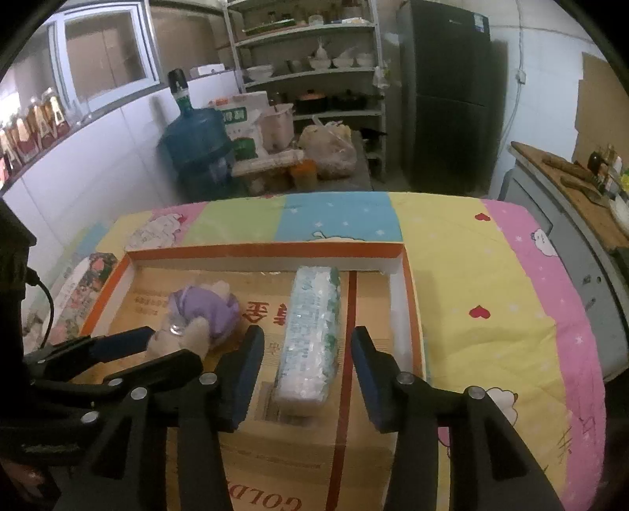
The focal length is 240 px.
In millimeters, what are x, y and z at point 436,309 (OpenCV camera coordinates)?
(98, 31, 167)

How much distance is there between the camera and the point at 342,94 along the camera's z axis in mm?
1463

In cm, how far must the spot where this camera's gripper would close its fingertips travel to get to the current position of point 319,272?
3.5

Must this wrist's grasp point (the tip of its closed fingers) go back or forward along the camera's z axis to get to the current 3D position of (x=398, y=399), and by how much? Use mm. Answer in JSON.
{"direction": "back", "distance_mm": 60}

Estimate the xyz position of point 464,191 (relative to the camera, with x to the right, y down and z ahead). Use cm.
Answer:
(124.6, -62.1, 159.8)

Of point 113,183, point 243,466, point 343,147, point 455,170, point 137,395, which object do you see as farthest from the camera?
point 455,170

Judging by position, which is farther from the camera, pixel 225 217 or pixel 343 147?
pixel 343 147

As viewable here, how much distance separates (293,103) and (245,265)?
183.3 centimetres

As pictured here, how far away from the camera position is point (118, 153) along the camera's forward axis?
1.821 feet

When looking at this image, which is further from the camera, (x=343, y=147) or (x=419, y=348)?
(x=343, y=147)

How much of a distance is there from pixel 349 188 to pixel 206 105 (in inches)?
36.62

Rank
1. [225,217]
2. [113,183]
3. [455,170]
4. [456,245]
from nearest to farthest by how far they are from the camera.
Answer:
[456,245] < [225,217] < [113,183] < [455,170]

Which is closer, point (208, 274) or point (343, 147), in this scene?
point (208, 274)

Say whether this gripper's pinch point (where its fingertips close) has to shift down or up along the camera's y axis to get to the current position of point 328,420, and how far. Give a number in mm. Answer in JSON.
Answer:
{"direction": "down", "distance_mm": 55}

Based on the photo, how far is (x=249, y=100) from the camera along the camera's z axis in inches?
37.17

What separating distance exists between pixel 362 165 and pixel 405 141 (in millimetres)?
995

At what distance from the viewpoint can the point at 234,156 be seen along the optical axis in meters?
0.928

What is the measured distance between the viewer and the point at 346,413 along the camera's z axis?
127 mm

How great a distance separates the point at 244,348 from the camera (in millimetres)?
98

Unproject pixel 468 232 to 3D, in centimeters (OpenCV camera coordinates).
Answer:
(16.9, -3.9, 21.7)

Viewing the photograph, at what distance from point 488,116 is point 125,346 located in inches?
80.03

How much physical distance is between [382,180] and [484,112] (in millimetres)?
1023

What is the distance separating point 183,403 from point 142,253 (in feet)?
0.751

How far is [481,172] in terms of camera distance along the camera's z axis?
143.8 centimetres

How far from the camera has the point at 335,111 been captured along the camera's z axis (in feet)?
4.852

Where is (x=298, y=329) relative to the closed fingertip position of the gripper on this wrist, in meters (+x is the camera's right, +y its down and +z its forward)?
(-0.006, -0.008, -0.017)

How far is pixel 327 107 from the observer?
151.5cm
